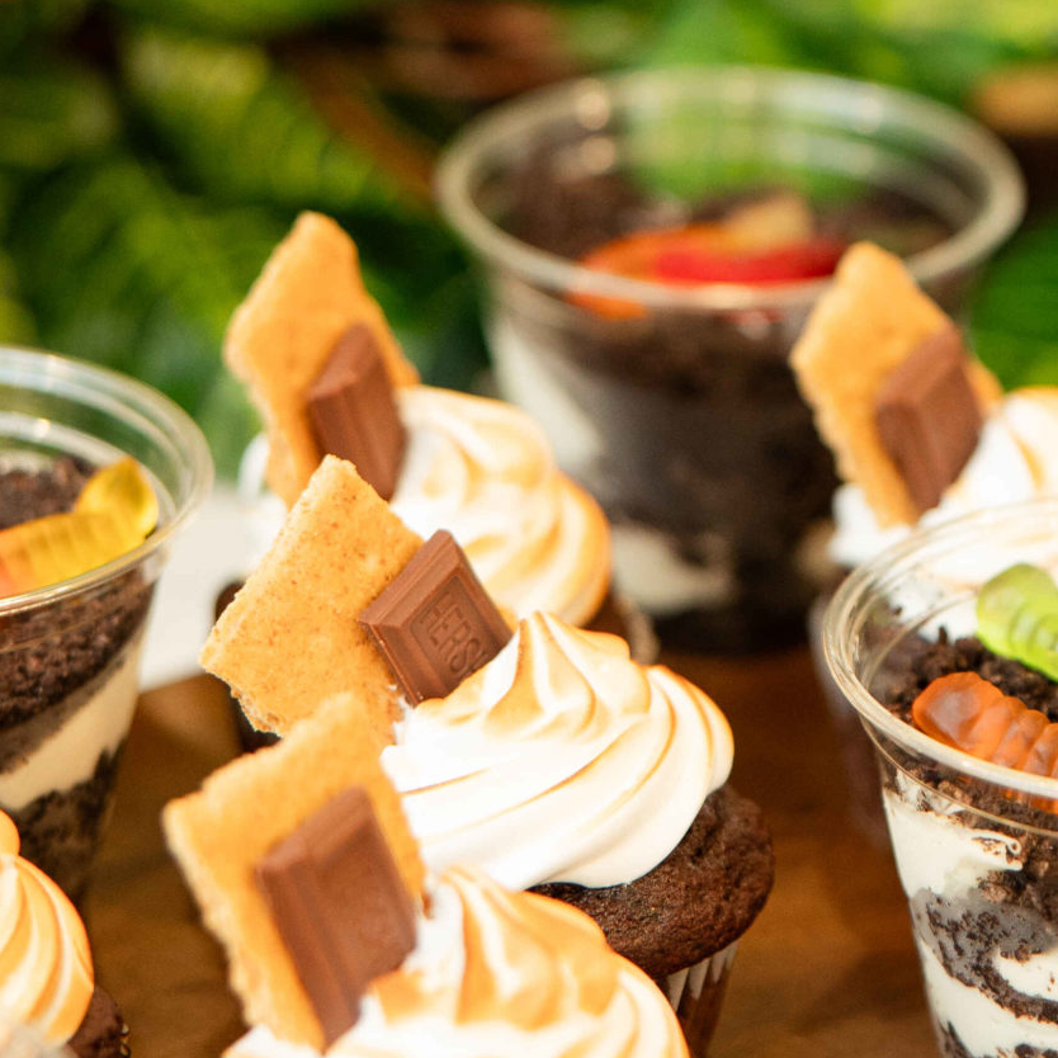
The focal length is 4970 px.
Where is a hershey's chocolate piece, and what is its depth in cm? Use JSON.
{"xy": [338, 906], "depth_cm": 60.9}
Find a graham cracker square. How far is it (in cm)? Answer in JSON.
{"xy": [259, 827], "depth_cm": 60.5}
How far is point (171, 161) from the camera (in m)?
0.960
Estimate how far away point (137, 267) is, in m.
0.915
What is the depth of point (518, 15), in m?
0.998
